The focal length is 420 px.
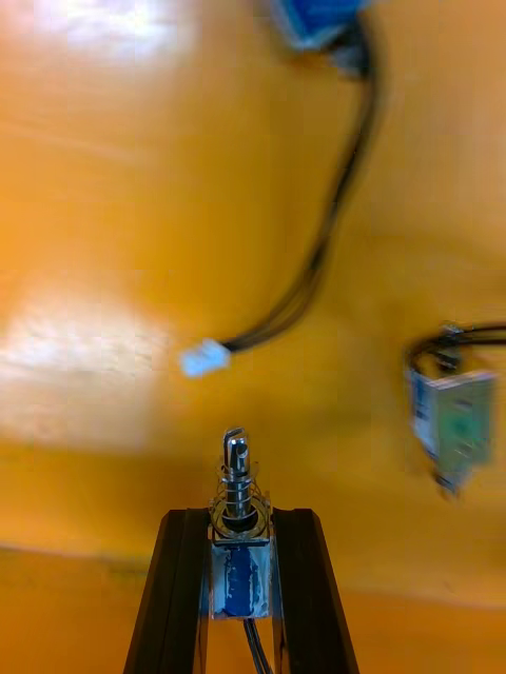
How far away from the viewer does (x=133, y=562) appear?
0.142 m

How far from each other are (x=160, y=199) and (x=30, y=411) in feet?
0.219

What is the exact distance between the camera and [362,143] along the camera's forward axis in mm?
77

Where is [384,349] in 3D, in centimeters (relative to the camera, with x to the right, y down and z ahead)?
(3.4, 0.5, 10.0)

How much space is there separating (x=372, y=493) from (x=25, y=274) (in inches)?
4.47

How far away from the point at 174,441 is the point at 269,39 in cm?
9.5

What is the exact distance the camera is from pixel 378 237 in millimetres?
86

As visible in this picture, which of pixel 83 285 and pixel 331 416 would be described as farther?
pixel 331 416

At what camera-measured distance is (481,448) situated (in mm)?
96

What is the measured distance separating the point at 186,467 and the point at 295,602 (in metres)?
0.053

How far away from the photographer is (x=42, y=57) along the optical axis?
0.069 metres

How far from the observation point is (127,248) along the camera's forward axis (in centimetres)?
8.6

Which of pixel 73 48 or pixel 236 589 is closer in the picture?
pixel 73 48

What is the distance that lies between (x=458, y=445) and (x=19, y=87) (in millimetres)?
116

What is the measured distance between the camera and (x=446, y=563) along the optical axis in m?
0.146

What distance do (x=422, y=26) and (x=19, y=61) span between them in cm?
6.8

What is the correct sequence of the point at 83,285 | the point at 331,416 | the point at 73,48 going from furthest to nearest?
1. the point at 331,416
2. the point at 83,285
3. the point at 73,48

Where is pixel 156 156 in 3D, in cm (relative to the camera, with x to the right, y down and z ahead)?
(-1.6, -3.2, 7.7)

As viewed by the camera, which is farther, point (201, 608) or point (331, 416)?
point (331, 416)

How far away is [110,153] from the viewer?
77 mm

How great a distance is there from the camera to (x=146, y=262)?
0.288 ft

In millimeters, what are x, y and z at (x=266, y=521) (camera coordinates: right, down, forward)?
(5, 45, 95)

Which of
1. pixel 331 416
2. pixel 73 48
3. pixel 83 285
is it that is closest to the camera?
pixel 73 48
